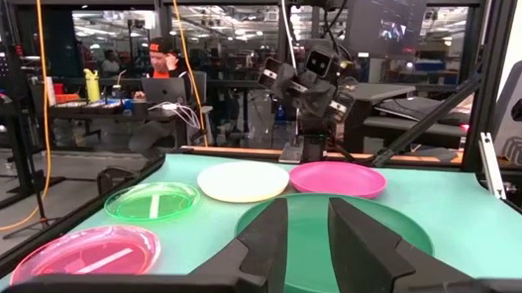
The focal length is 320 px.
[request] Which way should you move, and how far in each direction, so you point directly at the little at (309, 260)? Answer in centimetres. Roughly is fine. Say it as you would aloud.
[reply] Three centimetres right and twenty-one centimetres down
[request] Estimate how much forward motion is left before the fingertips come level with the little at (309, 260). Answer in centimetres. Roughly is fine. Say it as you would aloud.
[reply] Twenty-four centimetres
